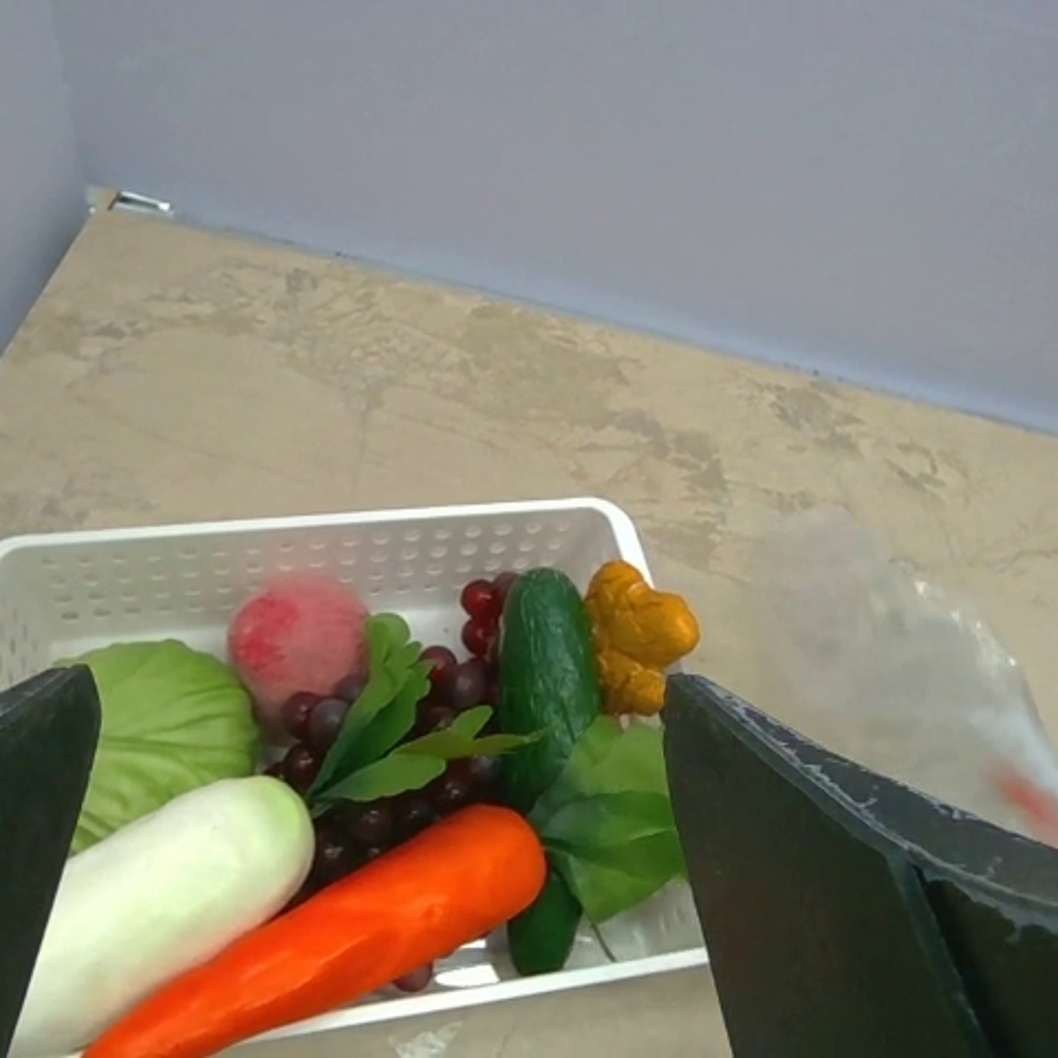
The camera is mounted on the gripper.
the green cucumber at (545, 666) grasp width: 1.6 inches.
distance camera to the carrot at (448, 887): 13.4 inches.
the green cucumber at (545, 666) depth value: 15.9 inches.
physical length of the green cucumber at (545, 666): 3.6 inches.
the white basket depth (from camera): 17.3 inches.
